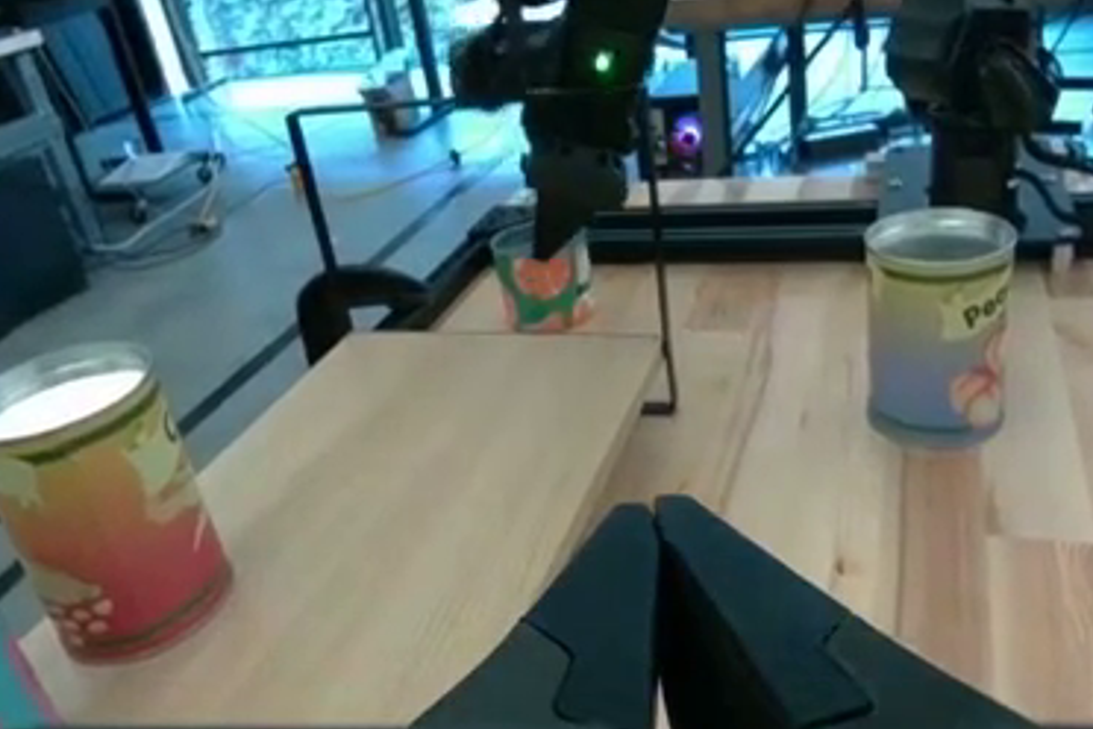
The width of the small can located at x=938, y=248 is 5.9 cm.
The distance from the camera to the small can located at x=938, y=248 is 45.8 cm.
